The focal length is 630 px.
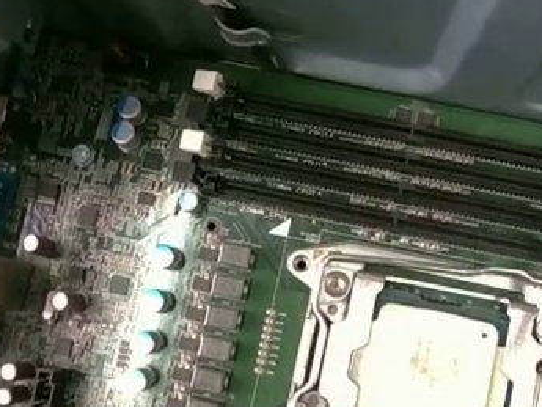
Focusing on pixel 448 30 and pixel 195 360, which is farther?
pixel 195 360

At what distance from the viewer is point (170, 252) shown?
0.203 m

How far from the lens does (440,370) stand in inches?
7.51

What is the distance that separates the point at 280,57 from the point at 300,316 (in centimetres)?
8.8

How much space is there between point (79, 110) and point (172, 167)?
0.039 m

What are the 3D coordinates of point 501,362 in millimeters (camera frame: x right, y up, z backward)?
(73, -50, -191)

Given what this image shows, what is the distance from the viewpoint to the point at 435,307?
19.6 centimetres

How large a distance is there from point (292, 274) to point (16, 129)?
4.08 inches

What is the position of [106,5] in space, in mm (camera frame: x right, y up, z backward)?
(-51, 61, -197)

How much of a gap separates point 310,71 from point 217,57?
33mm

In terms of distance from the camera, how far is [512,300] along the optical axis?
195 millimetres

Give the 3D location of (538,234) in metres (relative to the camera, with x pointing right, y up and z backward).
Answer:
(0.088, -0.010, -0.202)

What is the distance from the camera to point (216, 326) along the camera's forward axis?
200 millimetres

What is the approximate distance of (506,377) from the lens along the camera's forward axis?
19.0 centimetres

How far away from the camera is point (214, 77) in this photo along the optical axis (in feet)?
0.660

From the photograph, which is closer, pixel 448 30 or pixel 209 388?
pixel 448 30

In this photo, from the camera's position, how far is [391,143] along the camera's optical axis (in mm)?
212

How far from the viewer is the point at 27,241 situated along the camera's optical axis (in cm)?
20.4

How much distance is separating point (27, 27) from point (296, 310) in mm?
118

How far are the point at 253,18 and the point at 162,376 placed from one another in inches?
4.66

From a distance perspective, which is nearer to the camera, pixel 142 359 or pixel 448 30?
pixel 448 30
